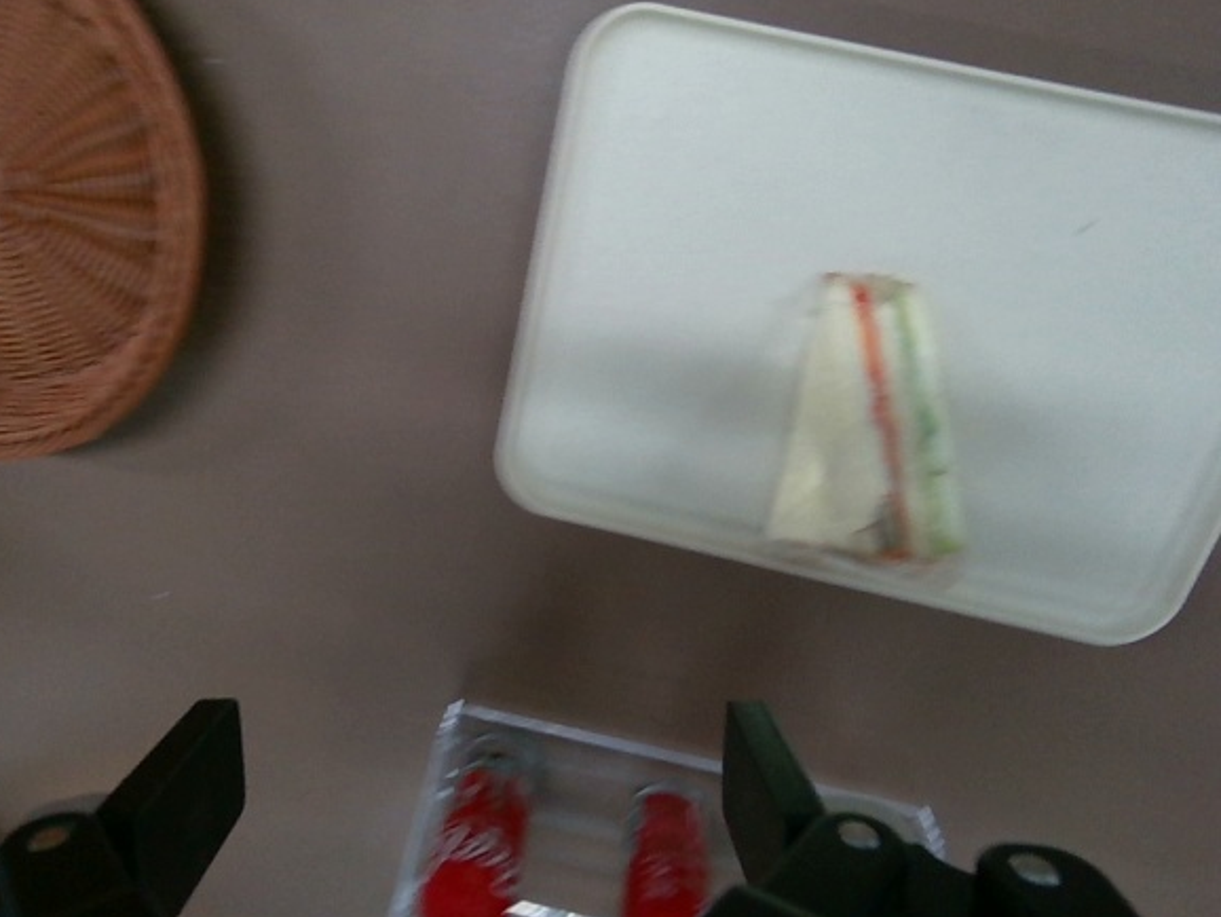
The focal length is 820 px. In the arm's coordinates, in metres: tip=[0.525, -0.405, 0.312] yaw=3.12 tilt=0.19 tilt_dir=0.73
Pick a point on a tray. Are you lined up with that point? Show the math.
Tray: pixel (736, 163)
Going straight down, the gripper lands at: (602, 386)
Gap right in the image ~ 0.065 m
Gap up in the image ~ 0.114 m
Image right, in the arm's axes = (cos(yaw), sin(yaw)) = (cos(3.12), sin(3.12)) = (-1.000, 0.022)
Image up, in the arm's axes = (-sin(yaw), cos(yaw)) = (-0.022, -1.000)
Move = gap right * image right + gap up * image up = 0.065 * (-1.000, 0.022) + 0.114 * (-0.022, -1.000) = (-0.068, -0.113) m
Target = tip + move = (0.525, -0.405) + (-0.068, -0.113) = (0.457, -0.518) m
Distance to move = sqrt((-0.068)**2 + (-0.113)**2) = 0.132 m
Lined up (within 0.02 m)? 0.132 >= 0.02, so no
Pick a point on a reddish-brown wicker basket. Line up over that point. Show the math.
Reddish-brown wicker basket: pixel (34, 165)
Going straight down, the gripper lands at: (602, 386)
Gap right in the image ~ -0.307 m
Gap up in the image ~ 0.118 m
Image right, in the arm's axes = (cos(yaw), sin(yaw)) = (cos(3.12), sin(3.12)) = (-1.000, 0.022)
Image up, in the arm's axes = (-sin(yaw), cos(yaw)) = (-0.022, -1.000)
Move = gap right * image right + gap up * image up = -0.307 * (-1.000, 0.022) + 0.118 * (-0.022, -1.000) = (0.304, -0.125) m
Target = tip + move = (0.525, -0.405) + (0.304, -0.125) = (0.829, -0.530) m
Distance to move = sqrt(0.304**2 + (-0.125)**2) = 0.329 m
Already lined up (within 0.02 m)? 0.329 >= 0.02, so no
